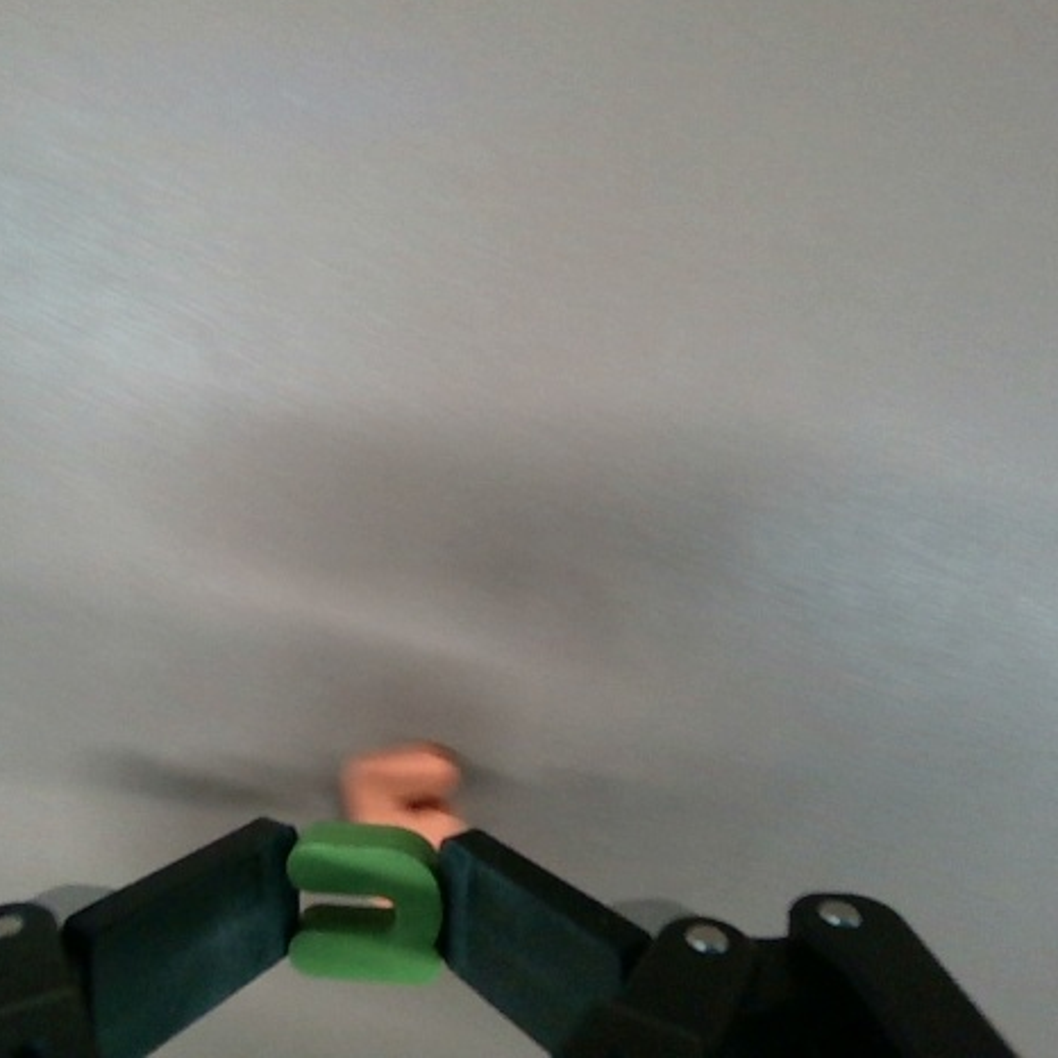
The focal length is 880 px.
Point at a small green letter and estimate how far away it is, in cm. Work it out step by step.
Pixel: (339, 859)
Edges: (364, 825), (364, 979)
Size in the image = 979 − 825 = 154 px
Physical size ≈ 2.4 cm
Depth = focal length × physical size ÷ size in the image = 880 × 2.4 ÷ 154 = 13.7 cm
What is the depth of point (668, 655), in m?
0.183
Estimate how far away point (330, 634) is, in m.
0.179
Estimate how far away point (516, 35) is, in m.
0.167
